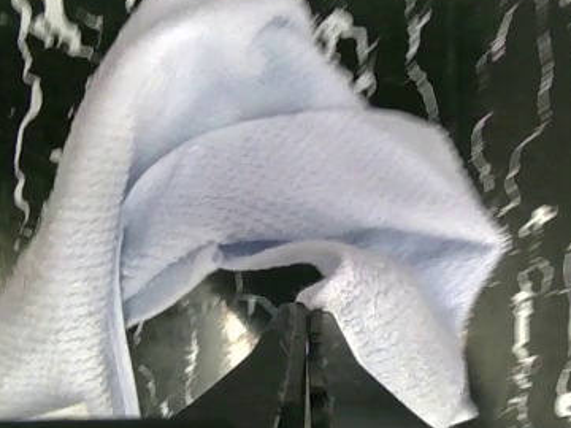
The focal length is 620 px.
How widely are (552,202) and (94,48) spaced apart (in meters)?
0.248

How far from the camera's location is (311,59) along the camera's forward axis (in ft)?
0.922

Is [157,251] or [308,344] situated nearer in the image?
[308,344]

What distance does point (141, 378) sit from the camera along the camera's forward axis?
28.7 centimetres

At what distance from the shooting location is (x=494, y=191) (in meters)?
0.328

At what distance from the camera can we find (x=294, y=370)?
0.330 ft

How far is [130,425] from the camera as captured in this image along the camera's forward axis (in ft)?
0.116

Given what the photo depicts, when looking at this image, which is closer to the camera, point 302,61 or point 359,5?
point 302,61

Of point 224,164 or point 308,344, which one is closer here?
point 308,344

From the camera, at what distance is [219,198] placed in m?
0.248

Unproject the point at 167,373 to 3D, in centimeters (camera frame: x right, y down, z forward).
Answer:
(-5.5, 7.5, 29.0)

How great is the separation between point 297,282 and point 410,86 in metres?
0.115

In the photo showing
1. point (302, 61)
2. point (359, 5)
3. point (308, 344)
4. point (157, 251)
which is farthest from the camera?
point (359, 5)

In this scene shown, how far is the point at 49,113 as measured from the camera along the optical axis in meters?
0.276

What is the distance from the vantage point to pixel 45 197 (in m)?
0.276

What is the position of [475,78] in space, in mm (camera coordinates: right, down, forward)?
(100, -71, 323)

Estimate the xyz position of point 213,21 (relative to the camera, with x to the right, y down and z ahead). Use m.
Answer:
(-0.029, -0.078, 0.259)

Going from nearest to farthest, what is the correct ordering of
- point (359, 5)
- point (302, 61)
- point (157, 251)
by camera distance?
point (157, 251), point (302, 61), point (359, 5)

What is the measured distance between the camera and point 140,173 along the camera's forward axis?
0.256m

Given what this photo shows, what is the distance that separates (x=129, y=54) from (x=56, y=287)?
0.305ft

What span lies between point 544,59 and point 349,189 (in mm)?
155

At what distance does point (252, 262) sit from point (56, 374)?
0.275 ft

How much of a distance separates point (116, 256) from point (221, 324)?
0.075 m
